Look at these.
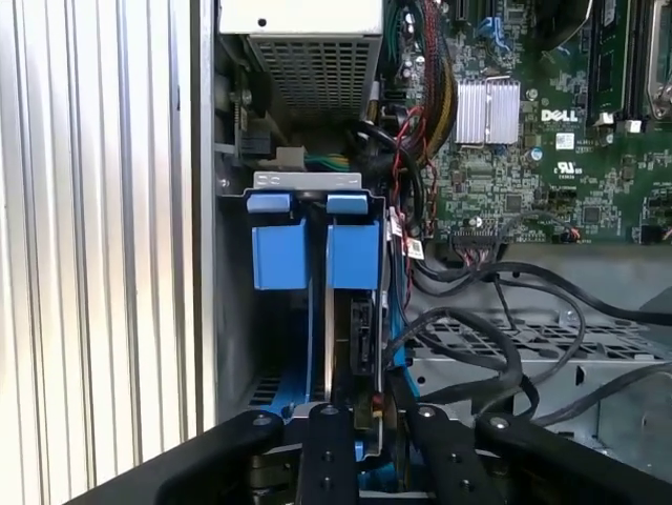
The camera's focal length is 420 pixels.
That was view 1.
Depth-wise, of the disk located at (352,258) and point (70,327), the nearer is the disk located at (352,258).
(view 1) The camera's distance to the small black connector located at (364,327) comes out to 7.0 inches.
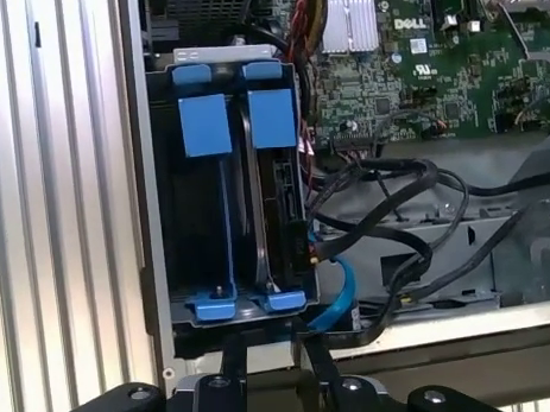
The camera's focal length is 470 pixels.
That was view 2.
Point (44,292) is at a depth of 13.1 inches.
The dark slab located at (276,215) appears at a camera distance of 8.5 inches.
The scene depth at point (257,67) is 8.2 inches.
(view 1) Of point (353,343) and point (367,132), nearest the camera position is point (353,343).
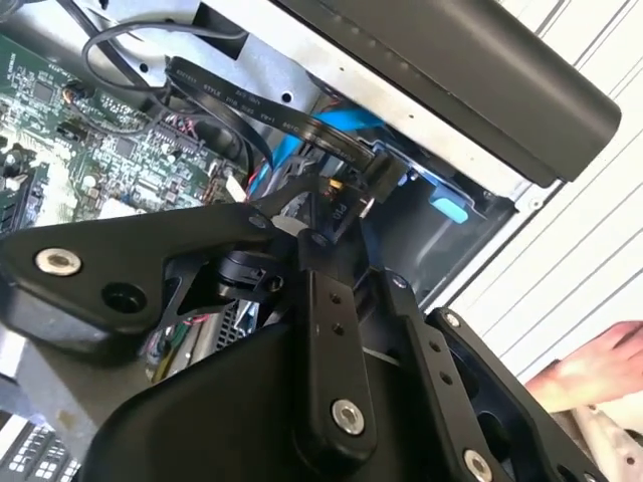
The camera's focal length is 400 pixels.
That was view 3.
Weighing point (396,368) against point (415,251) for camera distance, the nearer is point (396,368).
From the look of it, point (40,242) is 2.7 inches from the camera.
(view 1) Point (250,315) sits 9.0 inches from the camera.
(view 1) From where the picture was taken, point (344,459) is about 3.4 inches away.
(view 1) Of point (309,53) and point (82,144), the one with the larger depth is point (82,144).
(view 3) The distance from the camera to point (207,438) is 2.3 inches.
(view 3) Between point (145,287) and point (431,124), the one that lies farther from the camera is point (431,124).
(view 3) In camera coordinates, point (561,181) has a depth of 5.8 inches.
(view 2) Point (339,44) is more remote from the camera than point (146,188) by 6.7 inches.
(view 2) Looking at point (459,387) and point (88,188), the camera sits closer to point (459,387).
